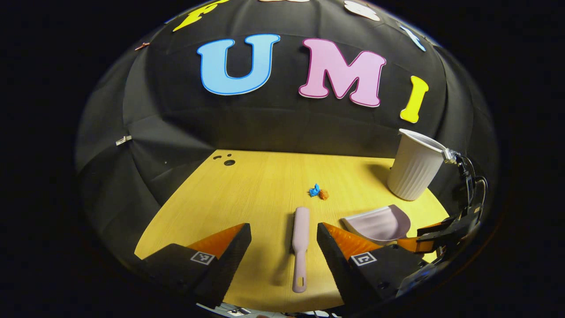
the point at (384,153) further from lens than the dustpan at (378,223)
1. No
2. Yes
2
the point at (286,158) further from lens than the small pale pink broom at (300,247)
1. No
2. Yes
2
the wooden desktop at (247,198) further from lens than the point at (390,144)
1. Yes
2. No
2
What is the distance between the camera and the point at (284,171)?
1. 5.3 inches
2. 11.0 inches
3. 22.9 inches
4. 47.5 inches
3
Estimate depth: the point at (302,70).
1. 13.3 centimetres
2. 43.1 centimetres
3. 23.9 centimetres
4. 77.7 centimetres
2
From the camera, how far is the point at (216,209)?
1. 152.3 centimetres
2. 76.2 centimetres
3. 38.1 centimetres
3
